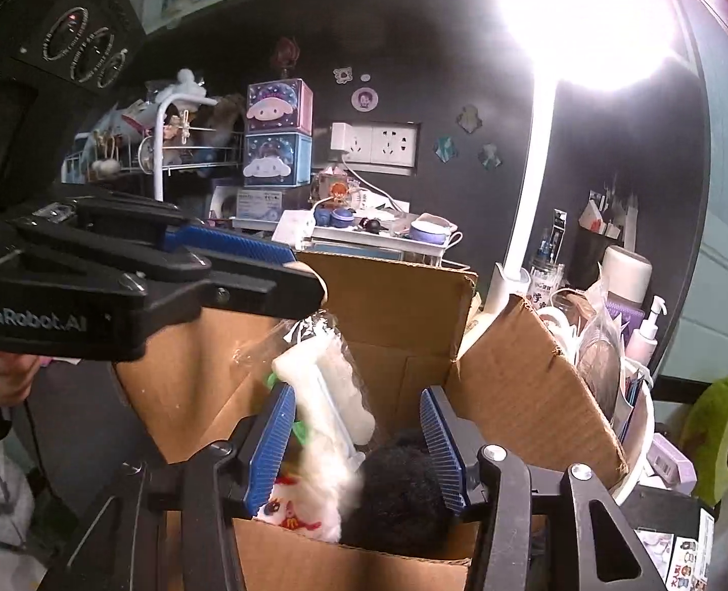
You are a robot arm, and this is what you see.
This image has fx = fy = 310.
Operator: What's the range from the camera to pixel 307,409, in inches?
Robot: Around 7.3in
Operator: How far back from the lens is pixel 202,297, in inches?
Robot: Around 3.1in
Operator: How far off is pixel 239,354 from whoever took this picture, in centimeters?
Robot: Around 17.1cm
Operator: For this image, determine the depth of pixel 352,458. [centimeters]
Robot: Around 18.9cm
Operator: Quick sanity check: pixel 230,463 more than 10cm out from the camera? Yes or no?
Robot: No
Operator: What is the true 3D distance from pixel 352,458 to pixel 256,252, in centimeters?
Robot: Around 14.7cm
